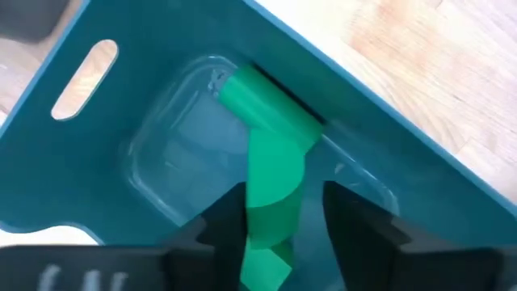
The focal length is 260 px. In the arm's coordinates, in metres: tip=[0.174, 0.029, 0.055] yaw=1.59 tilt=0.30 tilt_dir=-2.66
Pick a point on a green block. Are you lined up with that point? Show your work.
Green block: pixel (275, 191)
Going straight down, the gripper lands at: (289, 164)
Offset right in the picture ≈ -0.002 m
Offset up in the picture ≈ 0.007 m, ignoring height (the point only appears below the landing spot because of the viewpoint)
Picture right, in the arm's axes = (cos(yaw), sin(yaw)) = (cos(1.59), sin(1.59)) = (-0.019, 1.000)
Picture up, in the arm's axes = (-sin(yaw), cos(yaw)) = (-1.000, -0.019)
Move = offset right × picture right + offset up × picture up = -0.002 × (-0.019, 1.000) + 0.007 × (-1.000, -0.019) = (-0.007, -0.002) m
Target = tip + move = (0.174, 0.029) + (-0.007, -0.002) = (0.167, 0.027) m
Length of the move = √((-0.007)² + (-0.002)²) = 0.007 m
Lined up (within 0.02 m)? 0.007 < 0.02, so yes
